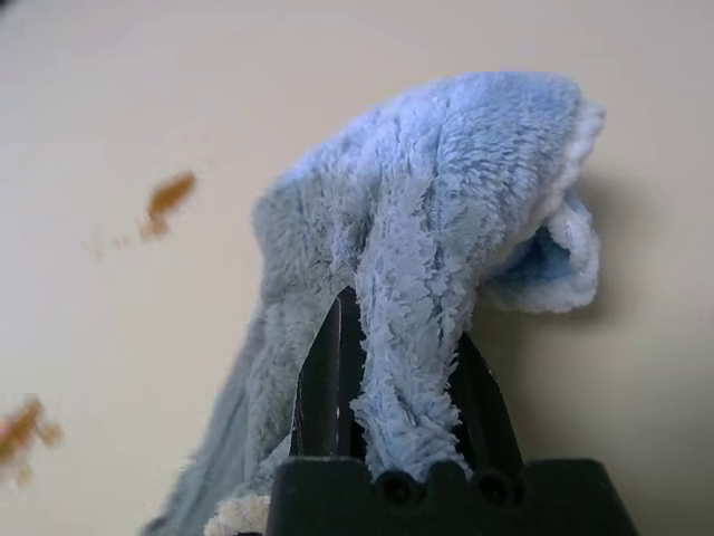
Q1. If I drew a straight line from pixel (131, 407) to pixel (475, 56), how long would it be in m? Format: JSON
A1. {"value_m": 0.223}

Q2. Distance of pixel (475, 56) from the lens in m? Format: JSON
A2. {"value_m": 0.214}

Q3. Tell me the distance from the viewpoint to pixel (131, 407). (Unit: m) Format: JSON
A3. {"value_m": 0.177}

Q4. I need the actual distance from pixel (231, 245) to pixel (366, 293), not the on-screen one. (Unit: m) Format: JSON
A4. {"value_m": 0.124}

